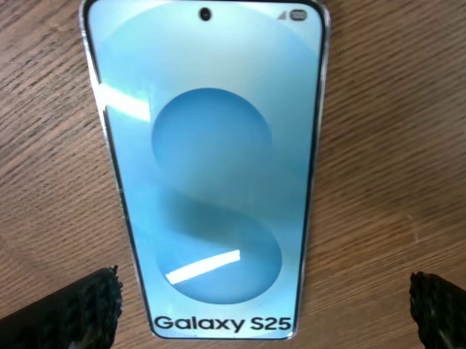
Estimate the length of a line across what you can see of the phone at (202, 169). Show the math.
Physical span ≈ 6.9 cm
Edges: (114, 169), (313, 169)
Span in the image = 313 - 114 = 199 px
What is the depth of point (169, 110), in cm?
9.9
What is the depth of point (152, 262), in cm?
12.7
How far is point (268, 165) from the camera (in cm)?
10.9
